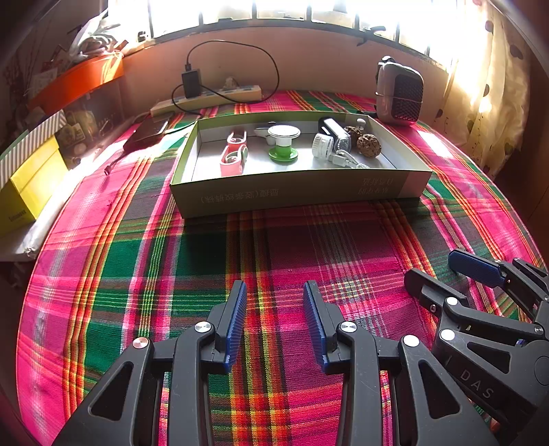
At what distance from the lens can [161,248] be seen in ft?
0.489

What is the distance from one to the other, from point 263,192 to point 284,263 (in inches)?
2.18

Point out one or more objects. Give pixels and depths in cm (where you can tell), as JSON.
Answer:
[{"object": "white jar", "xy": [323, 146], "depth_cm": 20.5}, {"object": "orange tray", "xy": [79, 81]}, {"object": "power strip", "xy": [209, 98], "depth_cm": 37.2}, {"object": "small heater", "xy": [400, 94], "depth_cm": 28.0}, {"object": "shallow green cardboard box", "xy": [299, 192], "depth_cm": 16.1}, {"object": "yellow box", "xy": [27, 182]}]

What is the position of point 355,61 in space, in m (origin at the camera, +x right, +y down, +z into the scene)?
(0.228, -0.483, 0.413)

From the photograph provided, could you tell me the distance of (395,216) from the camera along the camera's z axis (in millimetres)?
170

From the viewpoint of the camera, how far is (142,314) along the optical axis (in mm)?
114

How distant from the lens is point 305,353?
103 mm

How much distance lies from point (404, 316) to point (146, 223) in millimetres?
218

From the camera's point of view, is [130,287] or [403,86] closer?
[130,287]

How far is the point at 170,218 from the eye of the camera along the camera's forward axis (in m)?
0.170

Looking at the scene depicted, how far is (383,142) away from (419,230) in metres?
0.140

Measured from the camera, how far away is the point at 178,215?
0.560 feet

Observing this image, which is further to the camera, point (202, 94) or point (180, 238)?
point (202, 94)

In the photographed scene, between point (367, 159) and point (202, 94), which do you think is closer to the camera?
point (367, 159)

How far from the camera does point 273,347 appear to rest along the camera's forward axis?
10.6 cm

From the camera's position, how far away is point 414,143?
11.32 inches

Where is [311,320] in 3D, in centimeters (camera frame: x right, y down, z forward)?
(1.8, 4.2, 9.4)

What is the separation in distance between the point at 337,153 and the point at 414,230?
4.54 inches
